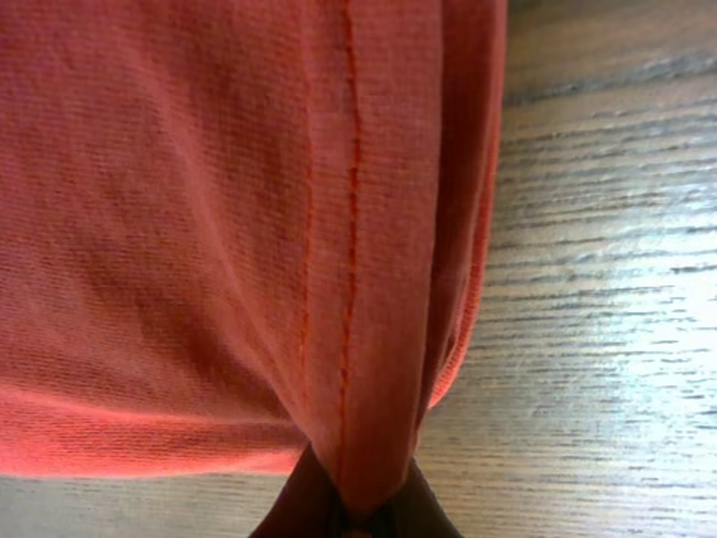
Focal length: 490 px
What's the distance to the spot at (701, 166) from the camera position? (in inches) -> ~2.4 inches
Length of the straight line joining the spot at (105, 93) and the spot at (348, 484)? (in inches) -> ~2.6 inches
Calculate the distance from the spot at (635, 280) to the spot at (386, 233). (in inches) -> ~1.5 inches
